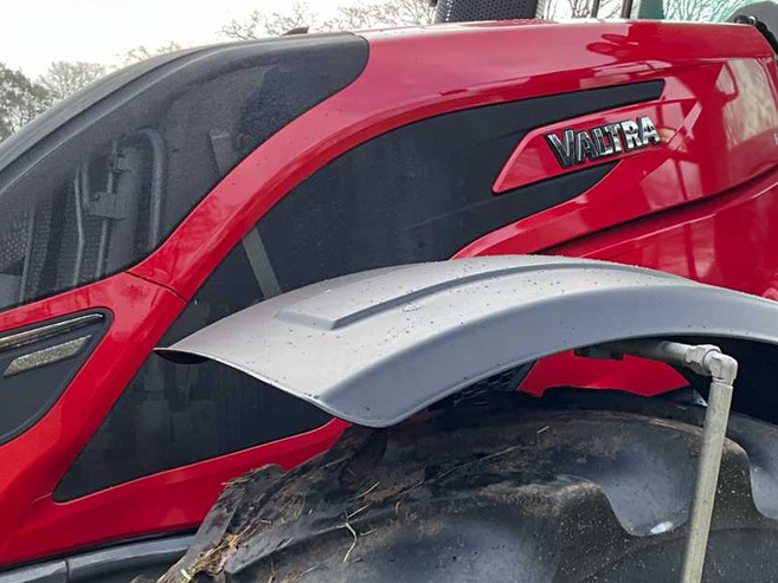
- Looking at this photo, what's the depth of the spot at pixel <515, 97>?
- Looks like 236.7 centimeters.
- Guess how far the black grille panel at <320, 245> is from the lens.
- 222.0 centimeters, roughly.
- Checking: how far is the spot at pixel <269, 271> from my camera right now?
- It's about 219.1 centimeters away.
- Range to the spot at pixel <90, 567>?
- Approximately 209.7 centimeters.
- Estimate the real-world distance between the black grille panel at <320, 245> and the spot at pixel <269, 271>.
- It comes to 8.3 centimeters.
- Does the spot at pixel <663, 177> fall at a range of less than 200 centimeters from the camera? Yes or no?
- no
